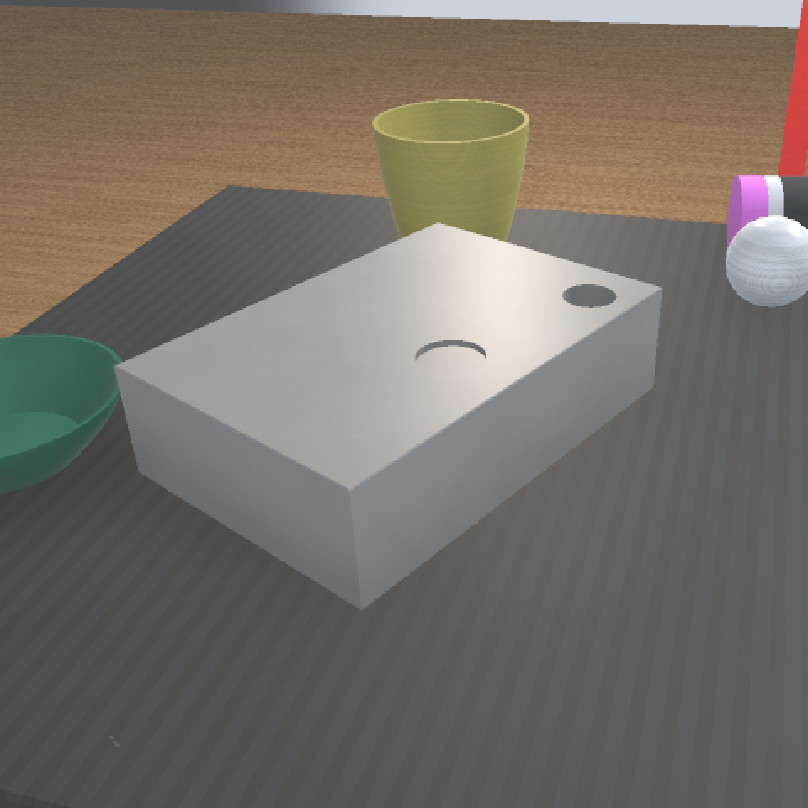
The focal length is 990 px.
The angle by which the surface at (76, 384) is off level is 49 deg.
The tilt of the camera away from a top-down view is 59 deg.
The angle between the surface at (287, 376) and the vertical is 90 deg.
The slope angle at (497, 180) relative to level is 81 deg.
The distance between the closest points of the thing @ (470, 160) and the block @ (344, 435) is 38 millimeters.
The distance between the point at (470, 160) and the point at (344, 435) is 253 millimeters.
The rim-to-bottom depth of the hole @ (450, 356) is 3 millimeters.
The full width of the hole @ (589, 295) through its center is 25 millimeters.
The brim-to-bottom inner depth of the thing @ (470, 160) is 82 millimeters.
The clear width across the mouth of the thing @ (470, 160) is 88 millimeters.
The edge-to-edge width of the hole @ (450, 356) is 30 millimeters.
